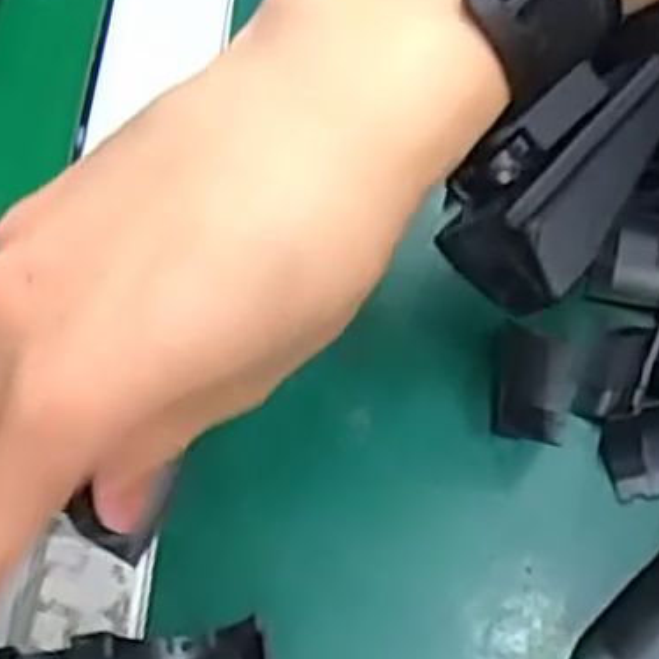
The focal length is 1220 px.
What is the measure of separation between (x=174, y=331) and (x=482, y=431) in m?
0.117

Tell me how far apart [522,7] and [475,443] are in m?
0.122

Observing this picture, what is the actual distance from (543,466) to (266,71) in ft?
0.436

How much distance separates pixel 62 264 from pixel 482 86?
9.5 centimetres

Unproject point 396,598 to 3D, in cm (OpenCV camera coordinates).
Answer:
(1.6, 6.6, 31.3)

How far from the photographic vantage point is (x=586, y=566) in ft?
1.031

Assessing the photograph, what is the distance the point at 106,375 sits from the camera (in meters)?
0.244

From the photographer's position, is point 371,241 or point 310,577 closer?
point 371,241

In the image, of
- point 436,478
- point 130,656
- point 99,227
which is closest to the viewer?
point 99,227

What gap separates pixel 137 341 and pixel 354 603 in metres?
0.106

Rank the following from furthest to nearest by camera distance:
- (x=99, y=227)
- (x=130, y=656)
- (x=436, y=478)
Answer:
(x=436, y=478), (x=130, y=656), (x=99, y=227)

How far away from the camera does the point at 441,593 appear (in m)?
0.313

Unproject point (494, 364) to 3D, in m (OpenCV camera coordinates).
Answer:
(0.045, 0.009, 0.341)

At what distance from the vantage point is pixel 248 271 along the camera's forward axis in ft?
0.791

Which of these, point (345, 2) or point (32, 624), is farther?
point (32, 624)

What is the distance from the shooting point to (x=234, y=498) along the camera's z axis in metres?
0.326

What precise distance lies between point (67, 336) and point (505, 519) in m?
0.132

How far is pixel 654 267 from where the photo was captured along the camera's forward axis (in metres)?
0.341

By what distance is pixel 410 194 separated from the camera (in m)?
0.253

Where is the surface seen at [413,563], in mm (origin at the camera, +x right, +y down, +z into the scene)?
(21, 58, 316)

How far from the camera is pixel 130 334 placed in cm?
24.1

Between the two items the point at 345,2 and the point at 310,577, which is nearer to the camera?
the point at 345,2

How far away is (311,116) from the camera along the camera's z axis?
249mm
